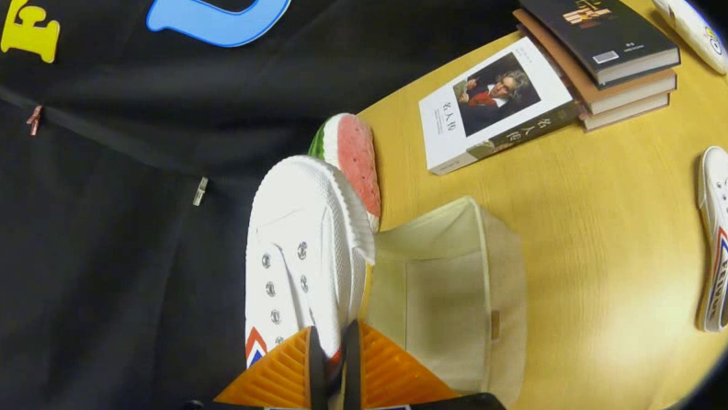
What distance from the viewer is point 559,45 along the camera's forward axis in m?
0.318

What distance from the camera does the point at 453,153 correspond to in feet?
1.540

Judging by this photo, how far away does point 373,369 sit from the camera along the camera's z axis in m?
0.096

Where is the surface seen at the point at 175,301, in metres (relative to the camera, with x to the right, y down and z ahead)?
(-0.590, 0.350, 0.772)

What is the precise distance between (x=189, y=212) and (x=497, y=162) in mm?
941

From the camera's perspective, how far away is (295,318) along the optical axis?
0.139 m

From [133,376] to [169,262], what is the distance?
0.469m

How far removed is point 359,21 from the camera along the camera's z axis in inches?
22.43

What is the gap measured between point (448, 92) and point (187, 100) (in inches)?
27.84

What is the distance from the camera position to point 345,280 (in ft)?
0.440

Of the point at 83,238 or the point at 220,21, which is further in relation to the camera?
the point at 83,238

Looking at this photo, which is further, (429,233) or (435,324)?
(435,324)

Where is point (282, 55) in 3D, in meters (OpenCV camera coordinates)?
(-0.193, -0.427, 0.643)

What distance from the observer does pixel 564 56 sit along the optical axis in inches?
12.25

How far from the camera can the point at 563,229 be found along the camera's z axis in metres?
0.346

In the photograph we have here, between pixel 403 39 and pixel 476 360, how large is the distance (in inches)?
29.89

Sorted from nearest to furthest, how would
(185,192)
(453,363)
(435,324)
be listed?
(453,363), (435,324), (185,192)

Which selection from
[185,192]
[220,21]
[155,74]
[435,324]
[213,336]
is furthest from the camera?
[185,192]

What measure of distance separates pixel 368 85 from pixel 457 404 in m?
0.814

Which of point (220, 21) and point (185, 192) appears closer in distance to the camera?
point (220, 21)

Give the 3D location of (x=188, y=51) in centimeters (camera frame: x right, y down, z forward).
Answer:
(-42.7, -44.7, 56.9)

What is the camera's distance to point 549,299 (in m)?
0.330

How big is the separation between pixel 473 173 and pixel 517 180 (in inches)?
3.27
